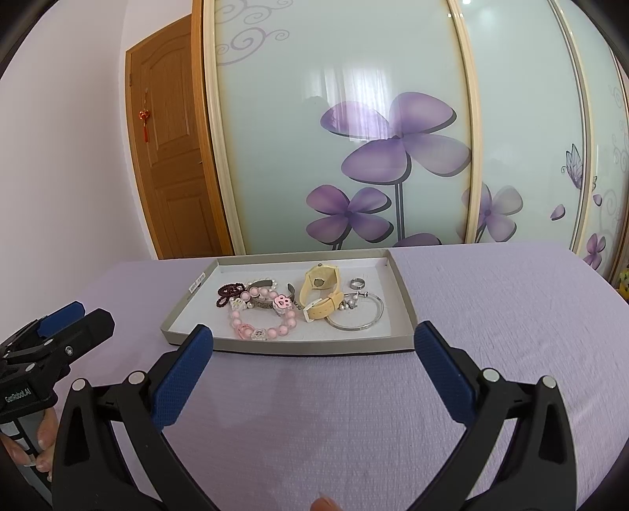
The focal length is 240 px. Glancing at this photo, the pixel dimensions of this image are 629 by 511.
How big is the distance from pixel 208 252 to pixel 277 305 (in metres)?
1.441

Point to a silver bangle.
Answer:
(363,318)

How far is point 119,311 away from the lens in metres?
0.337

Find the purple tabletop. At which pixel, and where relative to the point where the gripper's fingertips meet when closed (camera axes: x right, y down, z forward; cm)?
(334, 412), offset (1.7, 10.3, 5.3)

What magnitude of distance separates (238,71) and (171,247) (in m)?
1.430

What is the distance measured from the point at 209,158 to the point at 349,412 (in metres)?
0.812

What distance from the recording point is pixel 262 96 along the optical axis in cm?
62.4

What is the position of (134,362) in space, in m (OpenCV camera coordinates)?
(-0.237, 0.141, 0.230)

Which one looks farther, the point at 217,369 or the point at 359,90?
the point at 359,90

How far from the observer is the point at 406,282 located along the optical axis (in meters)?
0.349

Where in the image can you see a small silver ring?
[357, 283]

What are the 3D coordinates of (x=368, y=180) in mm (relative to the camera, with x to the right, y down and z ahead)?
(174, -239, 735)

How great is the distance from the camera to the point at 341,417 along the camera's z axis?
17.7cm

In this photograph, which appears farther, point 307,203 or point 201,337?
point 307,203

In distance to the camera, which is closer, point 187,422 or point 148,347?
point 187,422

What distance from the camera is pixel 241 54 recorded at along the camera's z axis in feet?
1.791

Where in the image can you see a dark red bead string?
[226, 295]

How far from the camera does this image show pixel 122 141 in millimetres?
1279

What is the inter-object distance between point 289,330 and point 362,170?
592 mm

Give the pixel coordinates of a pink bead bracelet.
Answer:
[271, 330]

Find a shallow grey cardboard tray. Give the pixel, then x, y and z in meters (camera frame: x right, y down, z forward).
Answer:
[405, 302], at (0.121, 0.063, 0.304)

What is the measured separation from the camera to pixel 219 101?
2.067ft

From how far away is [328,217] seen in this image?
0.813 m
